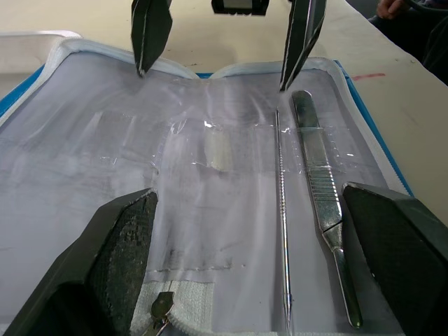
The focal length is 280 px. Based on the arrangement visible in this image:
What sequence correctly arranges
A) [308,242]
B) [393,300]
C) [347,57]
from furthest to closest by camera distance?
[347,57], [308,242], [393,300]

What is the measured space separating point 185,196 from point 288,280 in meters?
0.05

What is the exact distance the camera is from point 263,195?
10.4 centimetres

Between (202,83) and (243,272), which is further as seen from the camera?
(202,83)

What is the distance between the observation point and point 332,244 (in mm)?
89

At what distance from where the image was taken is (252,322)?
2.98 inches

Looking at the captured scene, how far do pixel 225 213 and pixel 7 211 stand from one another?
0.257ft

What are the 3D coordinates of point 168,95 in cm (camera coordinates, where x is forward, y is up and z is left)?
(15.1, 4.0, 3.1)

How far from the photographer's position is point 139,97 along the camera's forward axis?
15.0 cm

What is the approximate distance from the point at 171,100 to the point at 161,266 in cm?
9.1

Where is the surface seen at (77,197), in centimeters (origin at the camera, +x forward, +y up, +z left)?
(10.4, -1.1, 5.6)

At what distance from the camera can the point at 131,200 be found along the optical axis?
8.0cm

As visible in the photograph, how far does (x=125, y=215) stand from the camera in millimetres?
73

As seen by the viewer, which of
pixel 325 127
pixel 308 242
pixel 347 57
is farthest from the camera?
pixel 347 57

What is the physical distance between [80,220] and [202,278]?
0.157ft

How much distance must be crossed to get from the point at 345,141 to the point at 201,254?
0.254 feet

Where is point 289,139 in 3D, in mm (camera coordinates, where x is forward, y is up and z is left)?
(123, 13, -29)

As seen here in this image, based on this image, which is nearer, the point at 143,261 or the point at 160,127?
the point at 143,261

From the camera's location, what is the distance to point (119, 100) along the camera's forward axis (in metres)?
0.15

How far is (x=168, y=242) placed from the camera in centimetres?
9.4

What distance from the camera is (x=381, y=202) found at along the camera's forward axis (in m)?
0.08

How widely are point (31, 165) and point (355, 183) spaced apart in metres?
0.12
